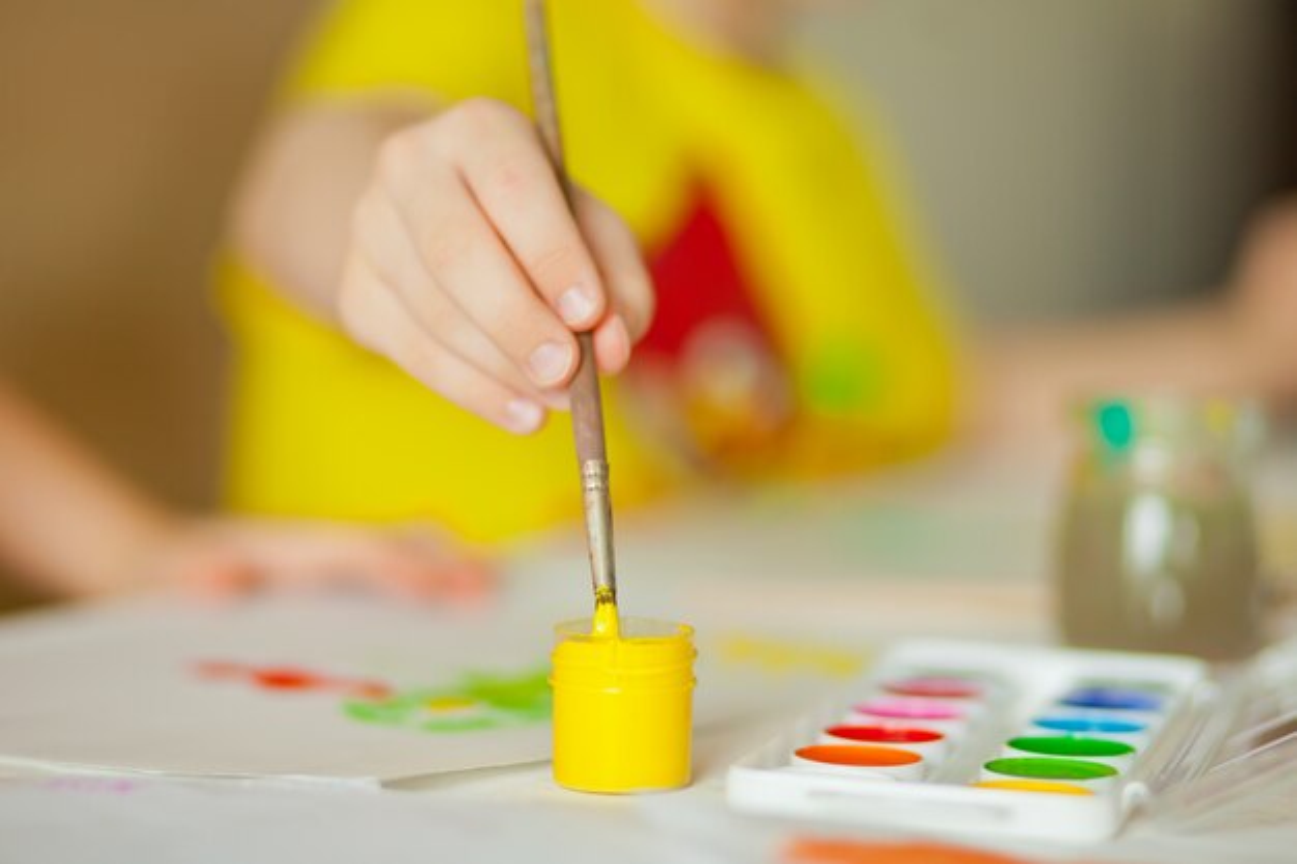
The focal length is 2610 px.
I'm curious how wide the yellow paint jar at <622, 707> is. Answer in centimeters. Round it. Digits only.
3
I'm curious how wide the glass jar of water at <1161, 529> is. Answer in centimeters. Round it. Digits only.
7
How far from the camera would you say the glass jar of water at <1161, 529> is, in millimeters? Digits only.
742
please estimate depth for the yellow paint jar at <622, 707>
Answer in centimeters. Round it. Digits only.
60
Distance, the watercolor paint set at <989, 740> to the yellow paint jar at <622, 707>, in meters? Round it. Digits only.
0.10
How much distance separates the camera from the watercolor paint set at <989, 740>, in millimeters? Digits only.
650
